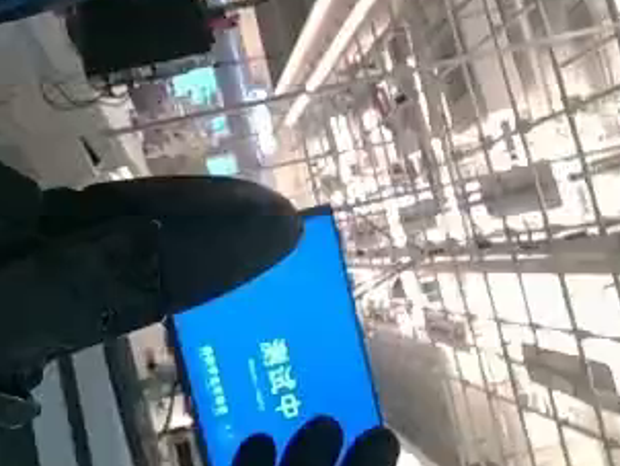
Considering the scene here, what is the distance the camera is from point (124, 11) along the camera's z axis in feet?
6.355

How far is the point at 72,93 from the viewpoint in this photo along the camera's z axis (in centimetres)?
223.5

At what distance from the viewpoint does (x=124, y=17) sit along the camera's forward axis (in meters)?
1.938

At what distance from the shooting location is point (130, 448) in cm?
128.9

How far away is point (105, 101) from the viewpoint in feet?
8.219

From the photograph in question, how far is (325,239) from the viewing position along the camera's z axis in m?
1.350
